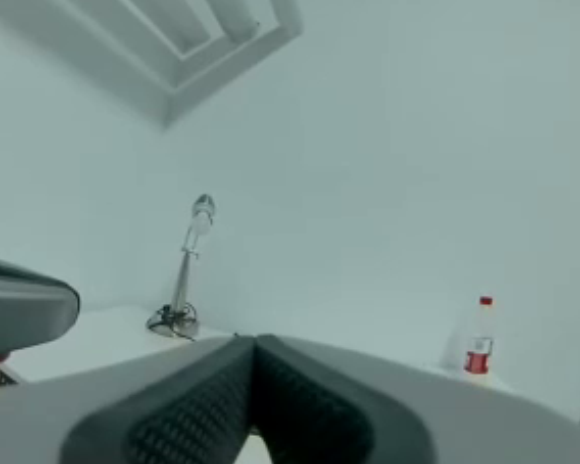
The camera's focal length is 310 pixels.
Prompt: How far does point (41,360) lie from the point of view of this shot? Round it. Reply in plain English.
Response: Looking through the camera, point (41,360) is about 19 in away.

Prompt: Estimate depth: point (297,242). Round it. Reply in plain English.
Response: The depth at point (297,242) is 39 in.

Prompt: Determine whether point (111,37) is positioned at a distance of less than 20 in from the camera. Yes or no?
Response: No.

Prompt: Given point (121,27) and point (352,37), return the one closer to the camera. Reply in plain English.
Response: When point (121,27) and point (352,37) are compared by distance to the camera, the closer is point (121,27).

